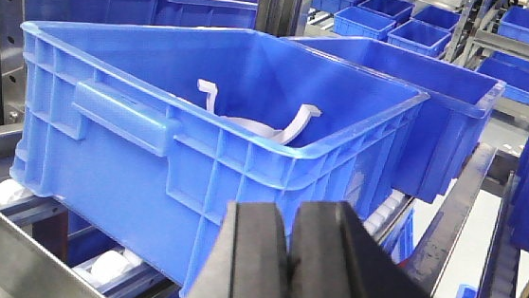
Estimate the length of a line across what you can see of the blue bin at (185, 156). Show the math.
Physical span ≈ 45.1 cm
Edges: (19, 143), (391, 174)
Apparent span = sqrt((391 - 19)^2 + (174 - 143)^2) = 373 px
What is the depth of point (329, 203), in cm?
11.5
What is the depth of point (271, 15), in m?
1.044
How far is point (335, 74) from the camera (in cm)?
72.7
